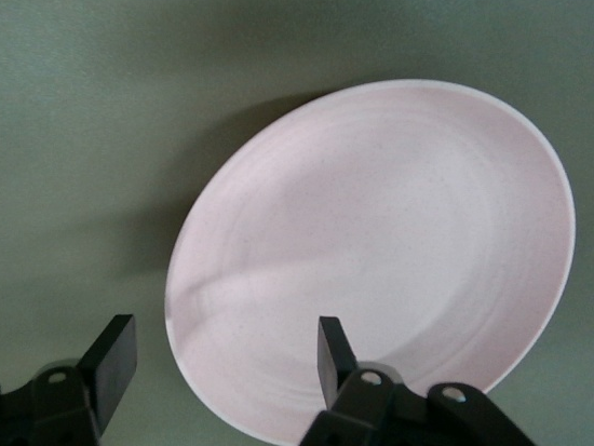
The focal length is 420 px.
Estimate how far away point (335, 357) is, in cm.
12.5
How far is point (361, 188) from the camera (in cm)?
19.1
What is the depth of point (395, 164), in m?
0.189
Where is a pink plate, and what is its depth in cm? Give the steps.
Location: (367, 253)
Edge pixels: (165, 308), (572, 198)
Size in pixels = √((572 − 165)² + (308 − 198)²) = 422 px
Real size ≈ 18.6 cm
Distance = focal length × real size / size in pixels = 420 × 18.6 / 422 = 18.5 cm
